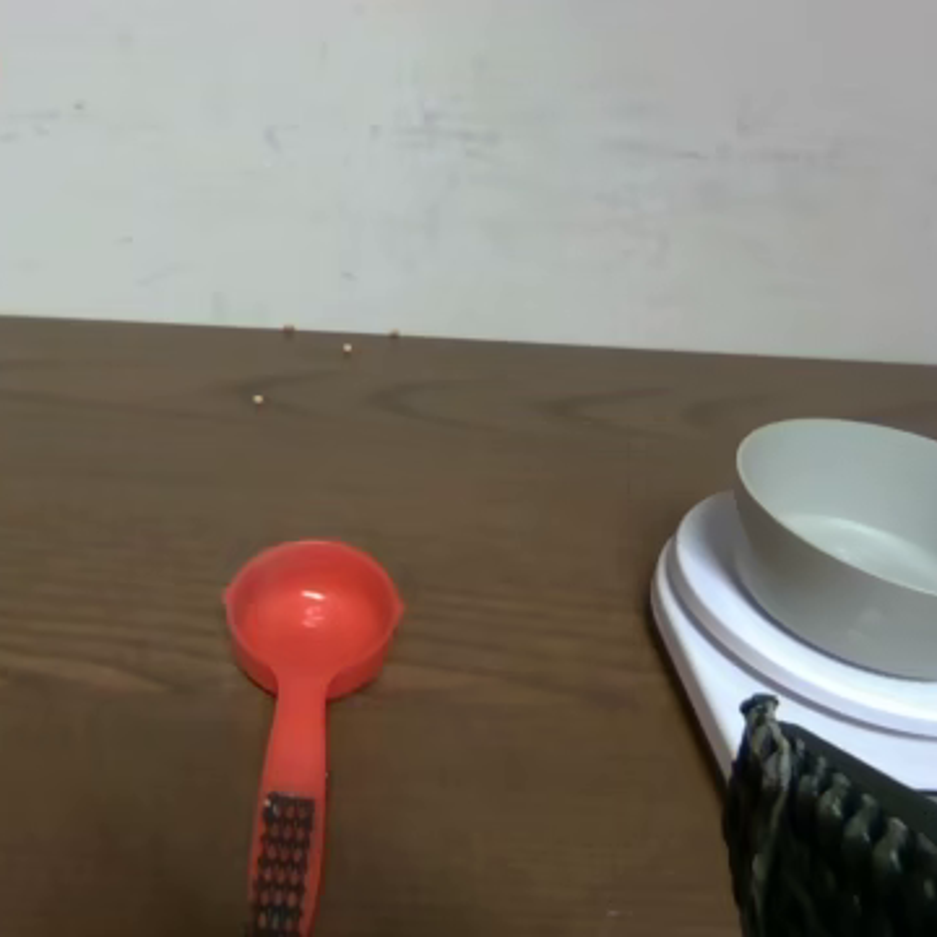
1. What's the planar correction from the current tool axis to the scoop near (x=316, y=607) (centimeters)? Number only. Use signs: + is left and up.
(1.2, -12.3)
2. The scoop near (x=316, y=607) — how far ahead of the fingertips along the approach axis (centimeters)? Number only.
20.5
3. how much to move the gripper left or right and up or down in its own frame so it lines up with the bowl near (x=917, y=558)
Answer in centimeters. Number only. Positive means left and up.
(-23.6, -11.3)
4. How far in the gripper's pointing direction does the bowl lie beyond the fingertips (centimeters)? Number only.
22.5
